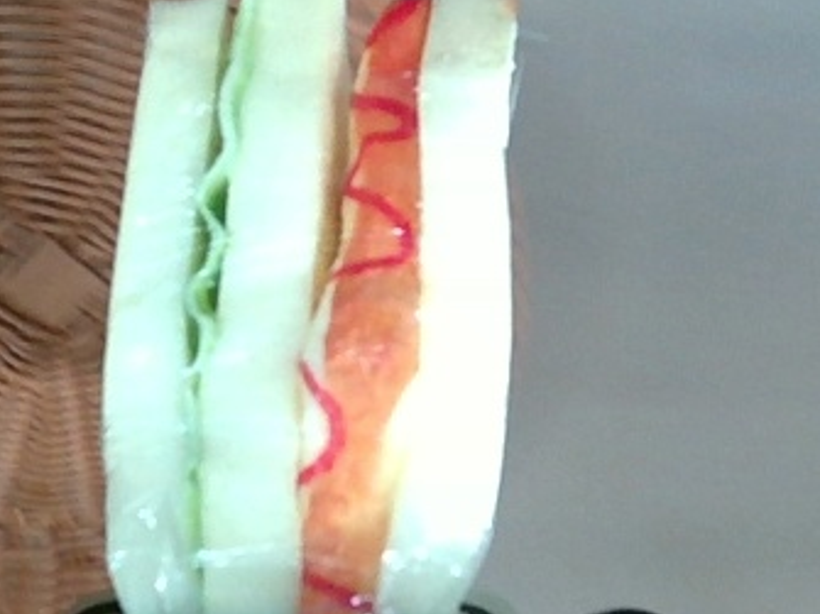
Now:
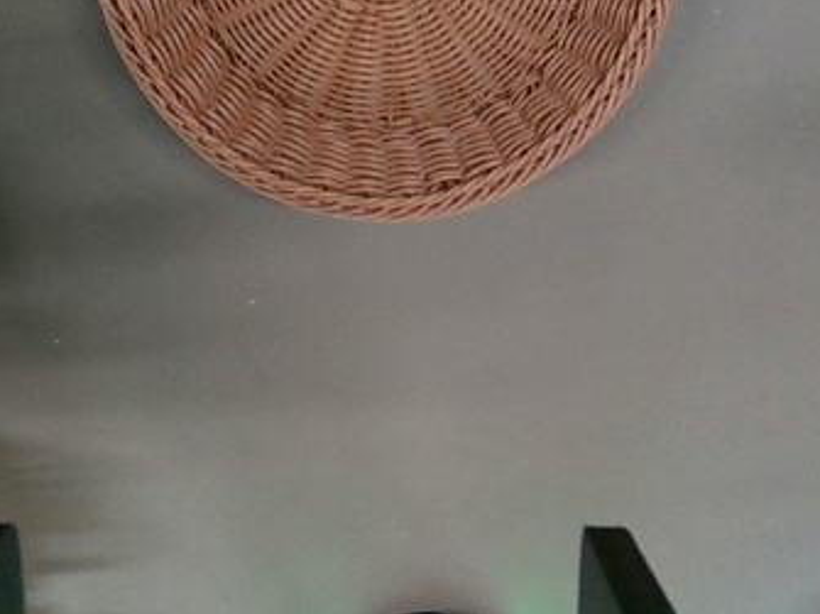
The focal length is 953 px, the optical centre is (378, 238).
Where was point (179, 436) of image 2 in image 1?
out of view
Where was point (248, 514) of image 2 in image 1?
out of view
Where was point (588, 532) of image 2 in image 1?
on the gripper
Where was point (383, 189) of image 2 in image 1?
out of view
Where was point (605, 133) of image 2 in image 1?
hidden
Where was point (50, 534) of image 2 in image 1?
out of view
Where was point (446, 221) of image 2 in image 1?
out of view
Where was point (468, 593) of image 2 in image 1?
out of view
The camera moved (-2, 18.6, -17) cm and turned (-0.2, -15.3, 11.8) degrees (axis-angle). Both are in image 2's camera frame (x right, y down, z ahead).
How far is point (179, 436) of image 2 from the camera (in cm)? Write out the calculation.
Match in image 1: out of view, so can't triangulate
Estimated depth ~ 66.4 cm
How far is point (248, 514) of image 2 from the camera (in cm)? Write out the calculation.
Match in image 1: out of view, so can't triangulate
Estimated depth ~ 69.0 cm
